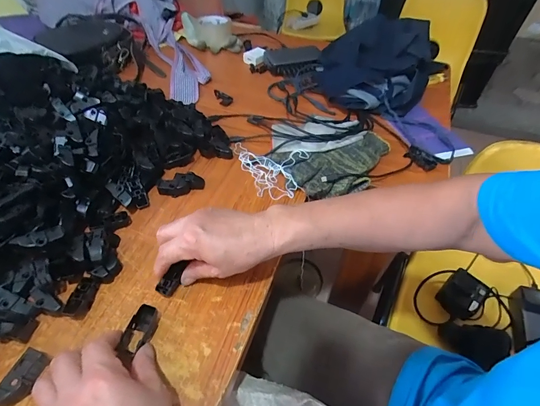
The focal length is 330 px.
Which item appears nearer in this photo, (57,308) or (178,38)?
(57,308)

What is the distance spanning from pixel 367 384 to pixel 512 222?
248 millimetres

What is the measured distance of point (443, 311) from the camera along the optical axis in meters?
0.719

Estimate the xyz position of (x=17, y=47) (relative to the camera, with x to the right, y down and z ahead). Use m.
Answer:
(-0.380, -0.233, 0.503)

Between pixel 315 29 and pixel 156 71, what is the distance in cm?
146.5

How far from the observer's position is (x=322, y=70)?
2.244ft

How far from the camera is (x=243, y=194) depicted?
48.7cm

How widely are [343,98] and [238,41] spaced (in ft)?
1.101

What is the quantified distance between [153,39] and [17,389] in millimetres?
737

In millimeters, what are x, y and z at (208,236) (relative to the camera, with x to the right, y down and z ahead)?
(-60, 33, 329)

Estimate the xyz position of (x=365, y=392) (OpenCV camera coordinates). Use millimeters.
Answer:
(112, 221, 391)

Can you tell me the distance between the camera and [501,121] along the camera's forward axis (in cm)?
186.9

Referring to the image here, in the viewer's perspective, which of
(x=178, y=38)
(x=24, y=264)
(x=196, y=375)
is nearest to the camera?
(x=196, y=375)

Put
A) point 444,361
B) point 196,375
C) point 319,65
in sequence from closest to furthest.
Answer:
point 196,375 < point 444,361 < point 319,65

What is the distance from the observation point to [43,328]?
35.0 centimetres

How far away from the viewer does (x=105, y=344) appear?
294 mm

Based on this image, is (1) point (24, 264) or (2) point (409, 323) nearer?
(1) point (24, 264)

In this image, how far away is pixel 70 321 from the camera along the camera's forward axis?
35.6cm

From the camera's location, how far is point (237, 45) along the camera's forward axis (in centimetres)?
81.0

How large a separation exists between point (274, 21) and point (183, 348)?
2346mm

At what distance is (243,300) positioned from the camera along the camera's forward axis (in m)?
0.379

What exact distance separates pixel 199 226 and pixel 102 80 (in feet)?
1.312
